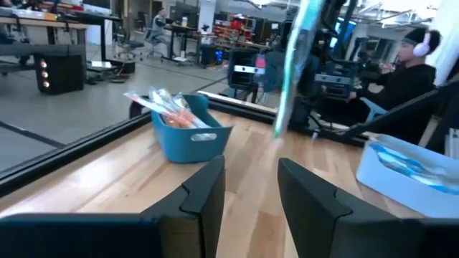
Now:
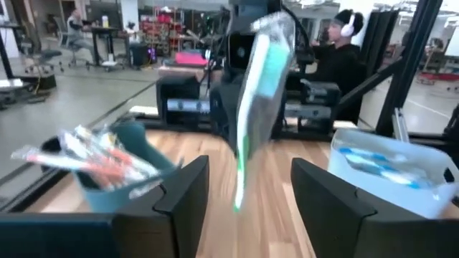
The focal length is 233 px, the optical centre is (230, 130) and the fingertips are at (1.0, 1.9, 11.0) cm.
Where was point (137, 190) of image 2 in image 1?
[198, 134]
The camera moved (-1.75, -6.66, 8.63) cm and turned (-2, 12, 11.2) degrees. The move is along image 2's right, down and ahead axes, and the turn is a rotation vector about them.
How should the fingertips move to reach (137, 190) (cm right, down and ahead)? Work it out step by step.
Match in image 1: (198, 134)
Lens distortion: small
Corrected for the turn = (198, 134) rotated by (2, -12, -11.2) degrees = (147, 137)
Shift in y = 137 - 190 = -53 px
Pixels from centre = 137 - 130 = 7 px
Depth = (focal length · move down - pixels from centre · move ahead) / shift = (233 · (-6.66) - 7 · 8.63) / (-53) = (-1551.78 - 60.41) / (-53) = -1612.19 / (-53) = 30.4 cm
Right of the camera ≈ -12.3 cm
Down from the camera ≈ 7.8 cm
From the fingertips = (right, down, depth) - fingertips = (-12.3, 7.8, 30.4) - (1.0, 1.9, 11.0) = (-13.3, 5.9, 19.4) cm
Between the fingers? no
